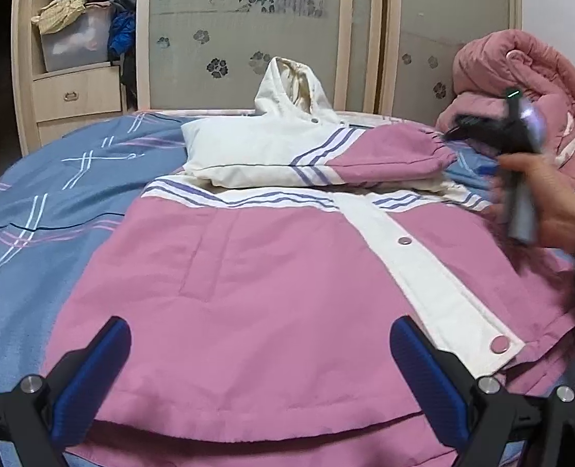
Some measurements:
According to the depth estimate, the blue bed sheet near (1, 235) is 258 millimetres from the camera.
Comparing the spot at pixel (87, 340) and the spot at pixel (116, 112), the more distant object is the spot at pixel (116, 112).
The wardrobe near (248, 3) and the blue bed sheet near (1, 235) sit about 1104 millimetres from each other.
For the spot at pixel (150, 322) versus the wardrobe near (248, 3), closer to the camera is the spot at pixel (150, 322).
